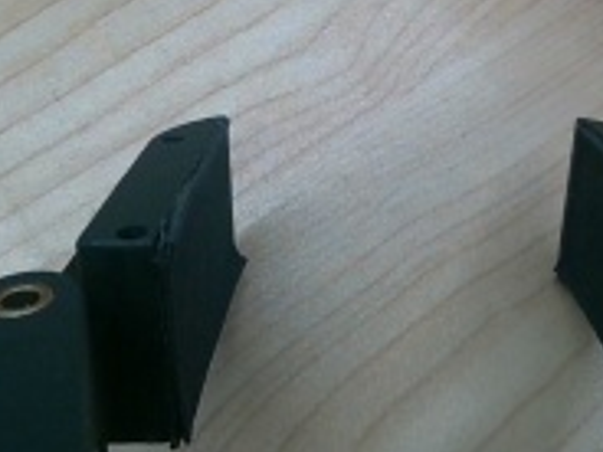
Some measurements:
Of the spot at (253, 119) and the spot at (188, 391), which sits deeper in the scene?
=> spot at (253, 119)
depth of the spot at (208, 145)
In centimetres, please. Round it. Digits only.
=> 9
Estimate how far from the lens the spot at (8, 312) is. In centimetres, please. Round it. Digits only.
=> 7
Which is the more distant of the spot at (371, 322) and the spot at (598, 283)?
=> spot at (371, 322)
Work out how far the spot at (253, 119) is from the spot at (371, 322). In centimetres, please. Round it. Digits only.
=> 4
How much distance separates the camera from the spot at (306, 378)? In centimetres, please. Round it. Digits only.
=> 10
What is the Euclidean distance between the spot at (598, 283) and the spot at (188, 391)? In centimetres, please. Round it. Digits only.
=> 5
